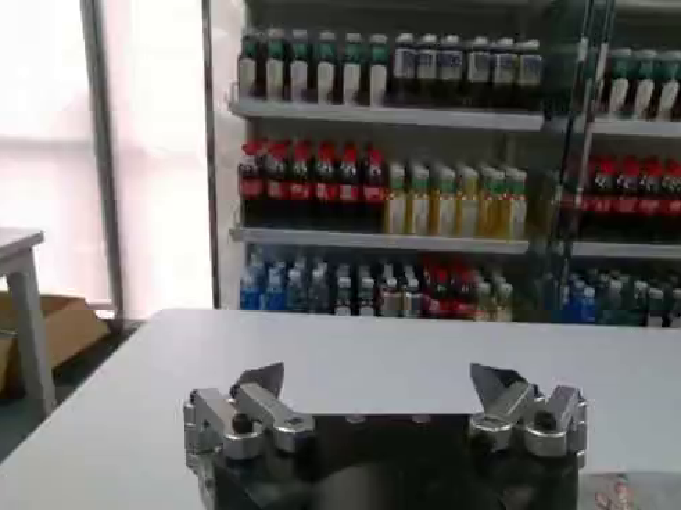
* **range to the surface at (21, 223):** 2002 millimetres
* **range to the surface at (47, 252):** 2036 millimetres
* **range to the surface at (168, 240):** 1995 millimetres
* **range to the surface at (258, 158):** 1345 millimetres
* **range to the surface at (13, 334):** 1913 millimetres
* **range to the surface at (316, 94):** 1308 millimetres
